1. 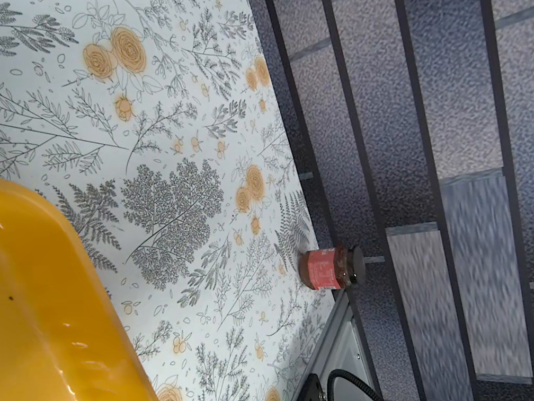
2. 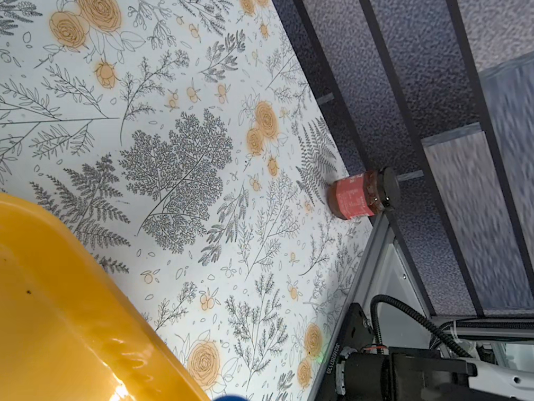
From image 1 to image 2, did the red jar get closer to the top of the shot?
yes
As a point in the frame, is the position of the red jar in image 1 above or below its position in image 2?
below
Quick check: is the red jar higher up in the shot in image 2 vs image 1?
yes
